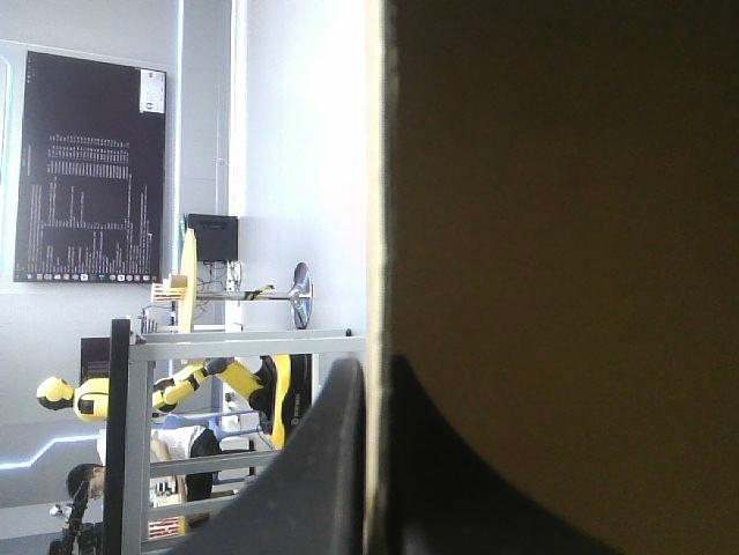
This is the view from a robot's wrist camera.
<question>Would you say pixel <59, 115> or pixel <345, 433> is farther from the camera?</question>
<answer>pixel <59, 115></answer>
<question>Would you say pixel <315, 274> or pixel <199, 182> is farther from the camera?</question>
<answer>pixel <199, 182></answer>
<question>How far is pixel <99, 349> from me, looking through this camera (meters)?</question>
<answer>~5.71 m</answer>
